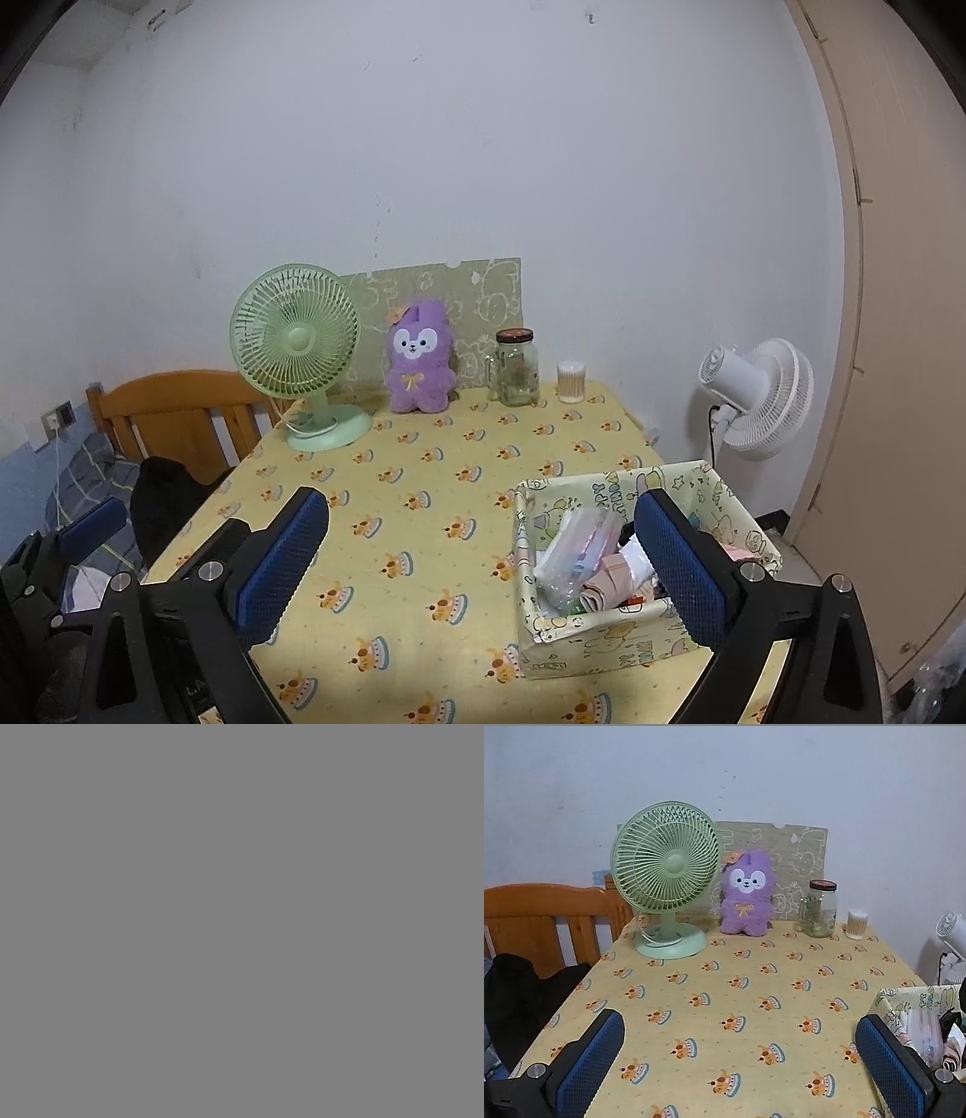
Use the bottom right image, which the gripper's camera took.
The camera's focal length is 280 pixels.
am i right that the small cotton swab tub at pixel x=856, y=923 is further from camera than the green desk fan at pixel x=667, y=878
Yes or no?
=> yes
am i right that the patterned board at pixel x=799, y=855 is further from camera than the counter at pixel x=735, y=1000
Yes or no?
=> yes
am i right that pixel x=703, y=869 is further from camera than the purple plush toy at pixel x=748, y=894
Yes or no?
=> no
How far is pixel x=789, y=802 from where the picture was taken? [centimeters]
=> around 70.1 centimeters
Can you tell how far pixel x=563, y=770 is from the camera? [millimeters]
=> around 667 millimeters
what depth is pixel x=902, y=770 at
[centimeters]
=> around 63.1 centimeters
